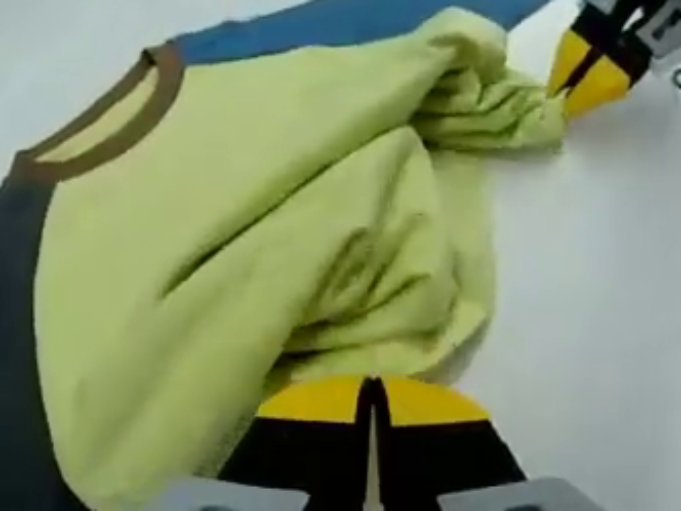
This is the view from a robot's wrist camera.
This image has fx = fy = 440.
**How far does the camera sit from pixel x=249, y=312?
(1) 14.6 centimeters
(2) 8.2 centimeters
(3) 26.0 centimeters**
1

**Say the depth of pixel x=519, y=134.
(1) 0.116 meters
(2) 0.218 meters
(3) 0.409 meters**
2

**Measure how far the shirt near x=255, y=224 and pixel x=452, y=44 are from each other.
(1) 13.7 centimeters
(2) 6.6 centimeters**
1

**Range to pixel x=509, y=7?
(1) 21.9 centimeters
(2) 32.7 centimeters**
2

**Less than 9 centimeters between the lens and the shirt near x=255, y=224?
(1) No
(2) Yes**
1

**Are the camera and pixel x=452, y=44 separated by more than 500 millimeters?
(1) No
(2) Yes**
1

